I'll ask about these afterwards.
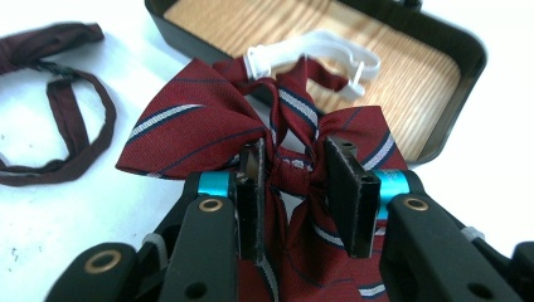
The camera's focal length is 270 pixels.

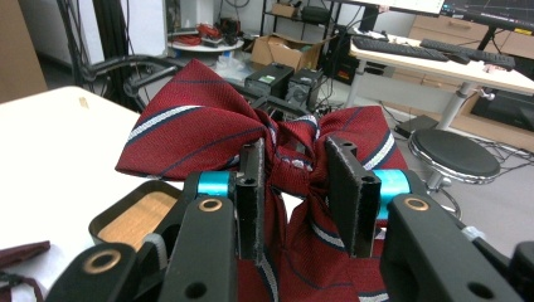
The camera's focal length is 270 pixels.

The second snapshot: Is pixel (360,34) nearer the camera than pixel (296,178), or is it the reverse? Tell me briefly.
Pixel (296,178), by the look of it.
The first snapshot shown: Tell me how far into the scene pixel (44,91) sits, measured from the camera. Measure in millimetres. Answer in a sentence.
Its depth is about 185 millimetres.
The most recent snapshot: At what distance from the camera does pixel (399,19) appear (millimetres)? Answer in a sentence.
That's 2160 millimetres.
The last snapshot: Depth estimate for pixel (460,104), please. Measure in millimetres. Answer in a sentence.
The depth is 1552 millimetres.
